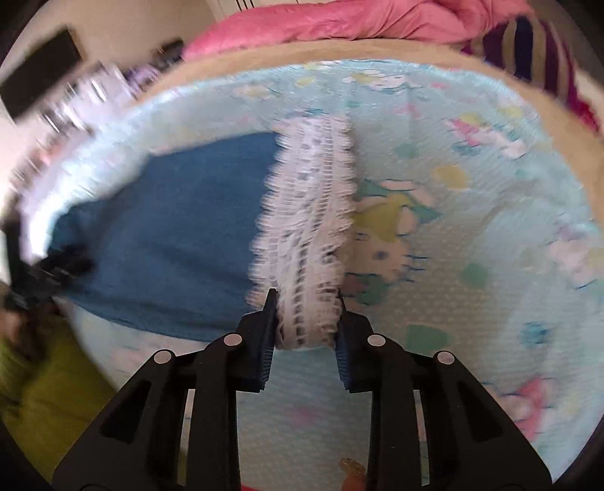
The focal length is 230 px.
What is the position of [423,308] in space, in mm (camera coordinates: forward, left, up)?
(118, -71, -40)

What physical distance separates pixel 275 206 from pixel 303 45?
669 millimetres

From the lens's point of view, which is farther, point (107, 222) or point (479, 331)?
point (107, 222)

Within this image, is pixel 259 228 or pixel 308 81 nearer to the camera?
pixel 259 228

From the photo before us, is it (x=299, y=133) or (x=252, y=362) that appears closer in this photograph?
(x=252, y=362)

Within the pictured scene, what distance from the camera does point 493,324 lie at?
100mm

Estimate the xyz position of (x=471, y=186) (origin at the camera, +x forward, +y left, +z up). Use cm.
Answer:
(15.3, -14.3, 4.6)

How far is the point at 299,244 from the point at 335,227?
0.023 m

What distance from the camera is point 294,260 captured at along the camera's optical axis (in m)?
0.131

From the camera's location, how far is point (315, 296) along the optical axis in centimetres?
10.6

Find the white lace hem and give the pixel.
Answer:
(310, 227)

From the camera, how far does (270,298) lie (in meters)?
0.109

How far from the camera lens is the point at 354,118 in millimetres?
230

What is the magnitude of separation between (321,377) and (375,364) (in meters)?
0.054

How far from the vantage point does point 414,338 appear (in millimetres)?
111

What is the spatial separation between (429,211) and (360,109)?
0.535ft

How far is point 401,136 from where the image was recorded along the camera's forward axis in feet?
0.654

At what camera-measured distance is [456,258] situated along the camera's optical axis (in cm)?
12.8
